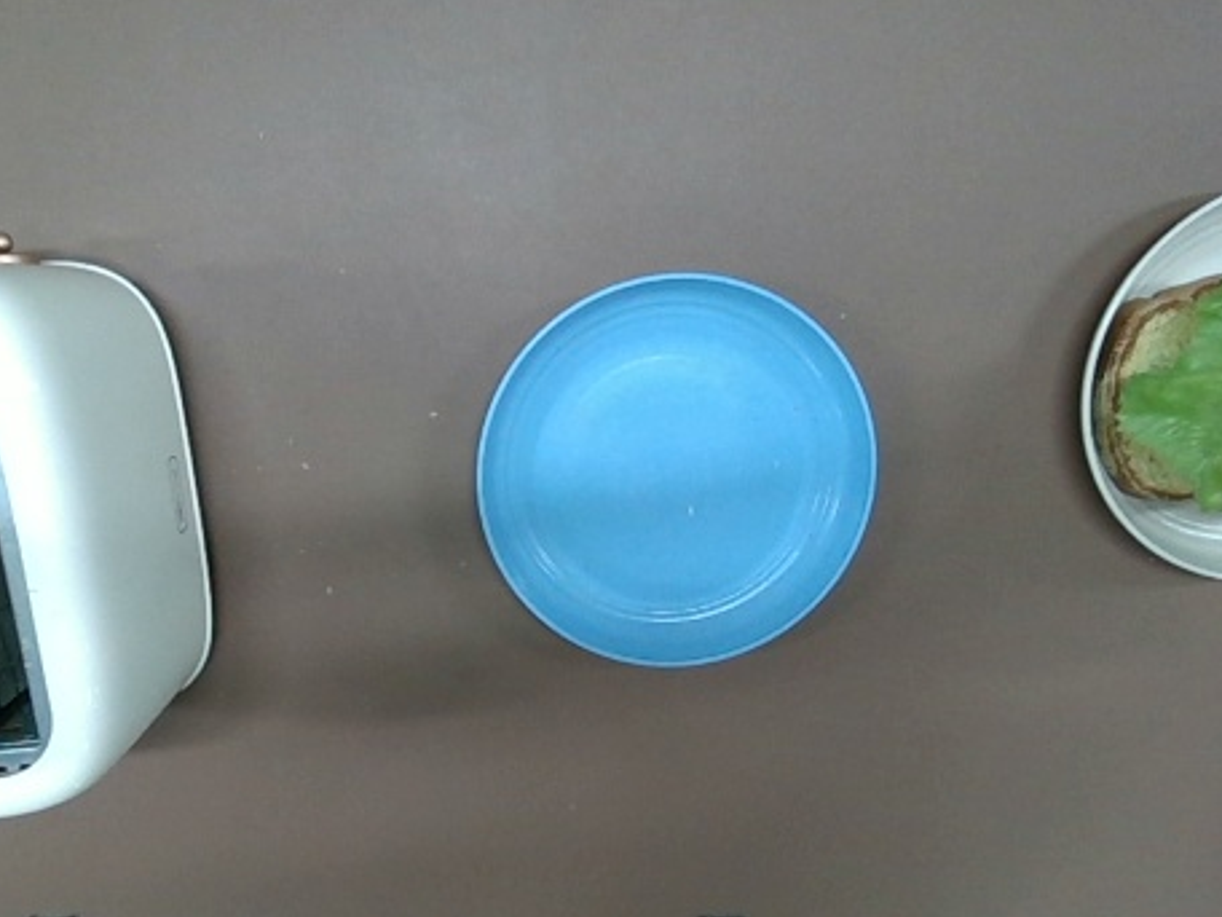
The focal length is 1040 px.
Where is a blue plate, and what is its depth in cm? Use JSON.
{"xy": [679, 454], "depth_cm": 53.3}
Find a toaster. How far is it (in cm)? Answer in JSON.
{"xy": [1, 384], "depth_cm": 38.2}
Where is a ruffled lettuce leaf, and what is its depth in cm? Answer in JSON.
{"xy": [1220, 414], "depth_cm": 47.0}
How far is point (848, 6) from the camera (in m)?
0.486
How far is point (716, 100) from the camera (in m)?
0.498
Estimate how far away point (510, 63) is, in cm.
49.7
